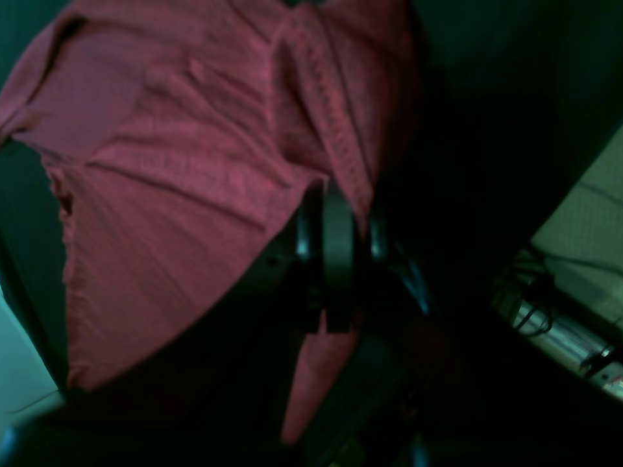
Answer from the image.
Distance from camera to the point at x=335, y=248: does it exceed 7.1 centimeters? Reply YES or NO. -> YES
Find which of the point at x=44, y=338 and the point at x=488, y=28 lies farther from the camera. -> the point at x=44, y=338
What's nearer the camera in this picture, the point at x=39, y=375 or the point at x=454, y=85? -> the point at x=454, y=85
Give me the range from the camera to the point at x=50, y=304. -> approx. 56.9 centimeters
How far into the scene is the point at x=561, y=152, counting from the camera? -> approx. 10.9 centimeters
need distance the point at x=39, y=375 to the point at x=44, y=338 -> approx. 18.8 centimeters
